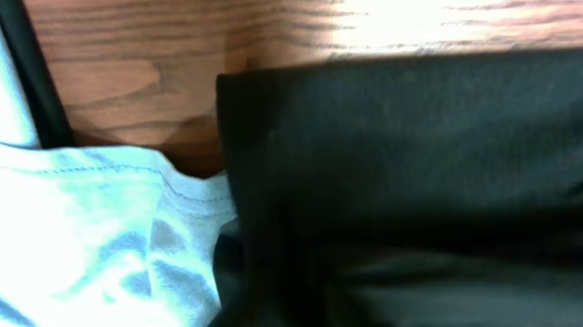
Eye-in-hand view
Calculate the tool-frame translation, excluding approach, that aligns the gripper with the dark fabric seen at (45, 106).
left: 9.7 cm, then up: 3.9 cm
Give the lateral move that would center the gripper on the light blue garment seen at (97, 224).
left: 8.6 cm
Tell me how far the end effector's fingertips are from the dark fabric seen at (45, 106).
11.8 cm
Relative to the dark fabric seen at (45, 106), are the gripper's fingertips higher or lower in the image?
lower
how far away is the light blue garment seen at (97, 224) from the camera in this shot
14.2 cm
